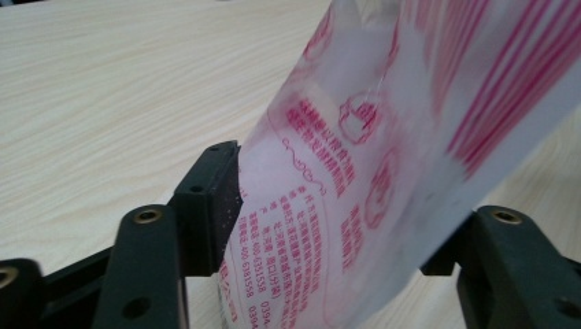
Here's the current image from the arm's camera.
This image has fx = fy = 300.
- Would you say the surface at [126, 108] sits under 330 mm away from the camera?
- yes
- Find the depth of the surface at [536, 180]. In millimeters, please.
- Maybe 255 mm.
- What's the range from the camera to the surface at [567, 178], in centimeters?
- The camera is 26.0 cm from the surface at [567, 178].
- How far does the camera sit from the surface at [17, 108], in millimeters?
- Approximately 241 mm.
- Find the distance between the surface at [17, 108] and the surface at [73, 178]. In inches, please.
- Estimated: 3.9 in.
